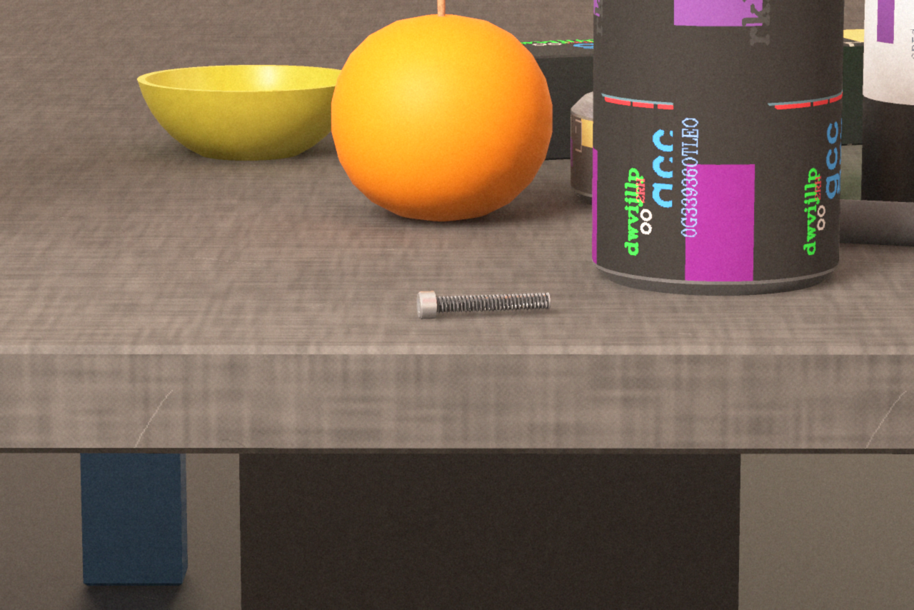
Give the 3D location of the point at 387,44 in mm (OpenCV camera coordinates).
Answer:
(-23, -84, 1074)

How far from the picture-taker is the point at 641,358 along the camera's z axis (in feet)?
2.929

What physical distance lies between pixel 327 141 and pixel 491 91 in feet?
0.750

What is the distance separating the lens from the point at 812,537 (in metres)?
3.799

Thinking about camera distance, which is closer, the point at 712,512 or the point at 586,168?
the point at 586,168

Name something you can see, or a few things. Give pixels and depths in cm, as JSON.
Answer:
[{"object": "bolt", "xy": [478, 303], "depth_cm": 93.1}]

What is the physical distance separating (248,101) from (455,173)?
16.4 centimetres

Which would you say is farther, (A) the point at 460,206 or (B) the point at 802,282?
(A) the point at 460,206

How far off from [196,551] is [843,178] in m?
2.611

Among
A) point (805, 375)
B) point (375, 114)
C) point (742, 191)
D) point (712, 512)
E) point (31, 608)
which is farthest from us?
point (31, 608)

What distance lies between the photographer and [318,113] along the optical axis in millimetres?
1222

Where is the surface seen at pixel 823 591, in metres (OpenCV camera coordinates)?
(0.396, 0.310, 3.574)

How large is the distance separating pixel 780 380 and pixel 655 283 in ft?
0.275

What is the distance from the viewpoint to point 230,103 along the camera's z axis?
120.8cm

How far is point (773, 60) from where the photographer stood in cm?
95.1

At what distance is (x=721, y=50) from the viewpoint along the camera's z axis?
3.109 feet

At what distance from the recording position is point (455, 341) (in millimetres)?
900

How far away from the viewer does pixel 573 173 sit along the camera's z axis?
113.4 centimetres
